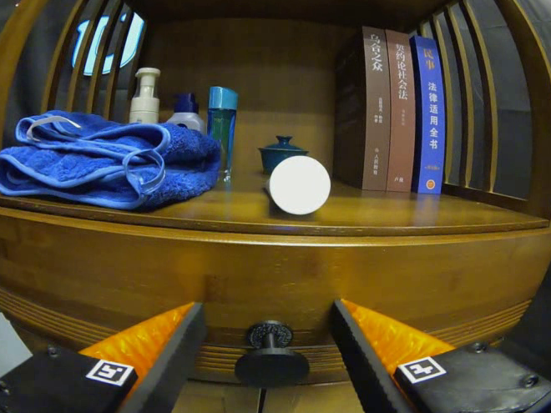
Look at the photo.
Depth estimate for pixel 392,229, please. In centimetres, please.
=> Approximately 14.9 cm.
Depth estimate for pixel 222,206, please. In centimetres, please.
=> Approximately 18.6 cm.
Depth estimate for pixel 305,73, please. In centimetres, please.
=> Approximately 45.3 cm.
Depth estimate for pixel 173,297, please. In centimetres, please.
=> Approximately 13.5 cm.
